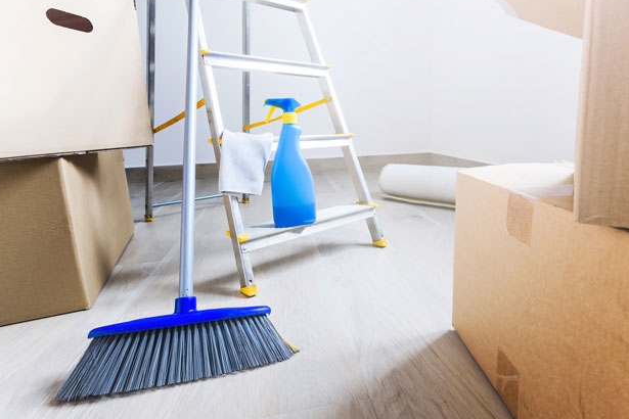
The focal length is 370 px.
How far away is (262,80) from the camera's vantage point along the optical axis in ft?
6.42

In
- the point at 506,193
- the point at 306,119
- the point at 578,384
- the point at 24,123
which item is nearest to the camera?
the point at 578,384

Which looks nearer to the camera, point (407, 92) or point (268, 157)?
point (268, 157)

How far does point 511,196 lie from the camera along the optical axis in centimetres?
43

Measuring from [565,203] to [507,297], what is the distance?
0.51ft

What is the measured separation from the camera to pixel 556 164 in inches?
22.9

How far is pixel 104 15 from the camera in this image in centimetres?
86

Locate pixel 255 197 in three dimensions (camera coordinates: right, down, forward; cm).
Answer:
(-26, -6, 170)

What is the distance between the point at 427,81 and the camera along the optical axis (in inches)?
85.6

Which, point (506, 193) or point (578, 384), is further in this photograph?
point (506, 193)

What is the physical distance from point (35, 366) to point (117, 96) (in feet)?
1.90

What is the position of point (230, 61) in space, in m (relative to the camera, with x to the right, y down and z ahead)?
(-0.19, -0.34, 0.86)

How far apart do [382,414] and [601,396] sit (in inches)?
10.1

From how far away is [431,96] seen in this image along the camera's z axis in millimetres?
2176

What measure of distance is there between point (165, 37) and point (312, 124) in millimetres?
846

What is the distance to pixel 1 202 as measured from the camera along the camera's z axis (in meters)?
0.71

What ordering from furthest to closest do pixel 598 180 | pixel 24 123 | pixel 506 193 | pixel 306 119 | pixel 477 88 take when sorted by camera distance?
pixel 306 119
pixel 477 88
pixel 24 123
pixel 506 193
pixel 598 180

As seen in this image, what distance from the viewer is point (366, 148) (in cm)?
223

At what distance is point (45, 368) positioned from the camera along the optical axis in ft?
2.05

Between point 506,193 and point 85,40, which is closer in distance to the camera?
point 506,193

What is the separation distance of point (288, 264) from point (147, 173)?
0.68 m

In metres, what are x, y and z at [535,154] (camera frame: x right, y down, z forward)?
(0.86, -0.21, 1.37)

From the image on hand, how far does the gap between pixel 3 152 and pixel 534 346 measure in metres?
0.83
